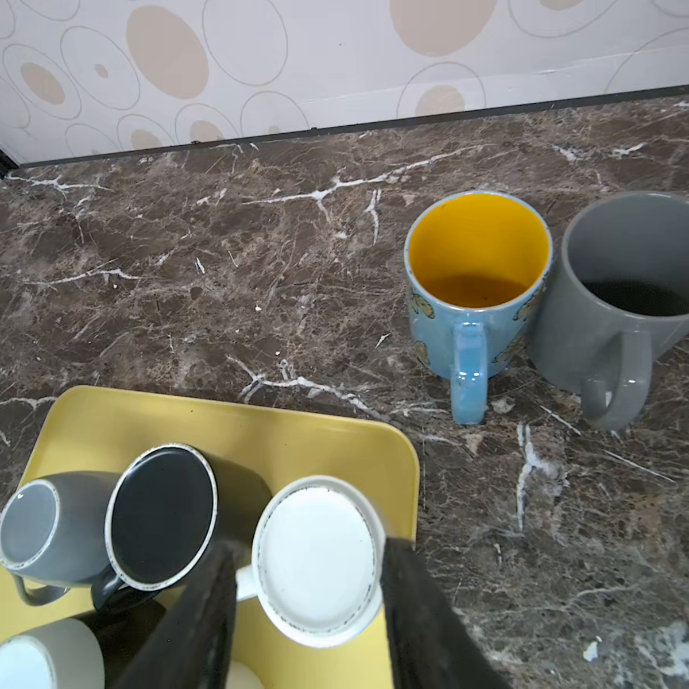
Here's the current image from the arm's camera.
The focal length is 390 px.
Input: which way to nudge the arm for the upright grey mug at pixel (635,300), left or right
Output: right
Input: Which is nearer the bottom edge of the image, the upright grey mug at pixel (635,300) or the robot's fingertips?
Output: the robot's fingertips
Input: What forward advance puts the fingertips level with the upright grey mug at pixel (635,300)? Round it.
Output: 19 cm
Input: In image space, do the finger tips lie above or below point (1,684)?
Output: above
